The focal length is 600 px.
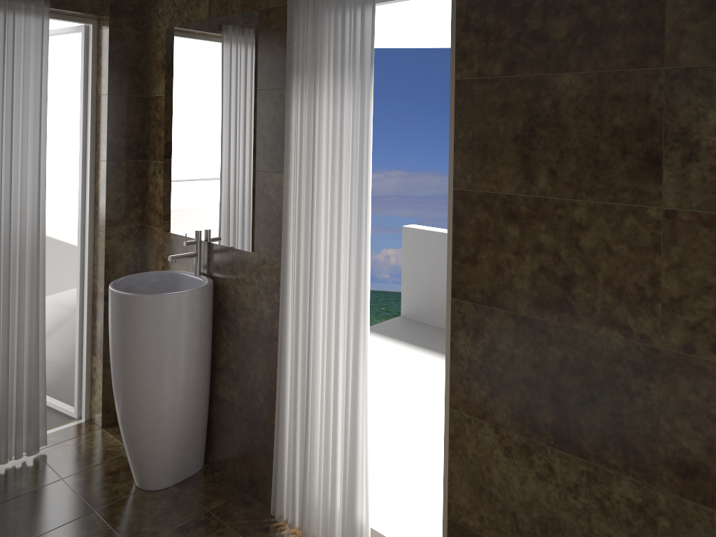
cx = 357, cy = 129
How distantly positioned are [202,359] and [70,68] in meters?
1.81

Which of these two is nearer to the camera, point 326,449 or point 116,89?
point 326,449

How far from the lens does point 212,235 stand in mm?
2888

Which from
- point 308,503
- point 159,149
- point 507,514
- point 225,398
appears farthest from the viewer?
point 159,149

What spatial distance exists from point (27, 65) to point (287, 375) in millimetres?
1893

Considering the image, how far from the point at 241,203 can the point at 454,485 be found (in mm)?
1408

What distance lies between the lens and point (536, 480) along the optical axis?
1.76 m

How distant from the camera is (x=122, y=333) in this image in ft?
8.48

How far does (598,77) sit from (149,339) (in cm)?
207

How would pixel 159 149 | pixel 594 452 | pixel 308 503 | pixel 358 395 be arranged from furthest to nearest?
pixel 159 149
pixel 308 503
pixel 358 395
pixel 594 452

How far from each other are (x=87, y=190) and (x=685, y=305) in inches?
116

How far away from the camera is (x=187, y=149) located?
3.05 meters

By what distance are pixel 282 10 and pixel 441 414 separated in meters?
2.49

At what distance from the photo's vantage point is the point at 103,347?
10.6ft

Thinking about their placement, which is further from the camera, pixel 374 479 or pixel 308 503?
pixel 374 479

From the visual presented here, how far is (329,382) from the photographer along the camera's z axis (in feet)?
7.50

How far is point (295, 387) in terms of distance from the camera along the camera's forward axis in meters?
2.40

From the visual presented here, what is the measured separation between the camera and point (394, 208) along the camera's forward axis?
16.7m

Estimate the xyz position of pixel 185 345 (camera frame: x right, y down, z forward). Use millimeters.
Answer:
(-748, 936, 2624)

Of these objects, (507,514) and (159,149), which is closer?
(507,514)

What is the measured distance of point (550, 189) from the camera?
174cm

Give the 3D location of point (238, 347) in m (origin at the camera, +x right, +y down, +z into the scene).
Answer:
(-0.54, 0.99, 2.75)

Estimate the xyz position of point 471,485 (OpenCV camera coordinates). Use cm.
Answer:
(36, 112, 191)
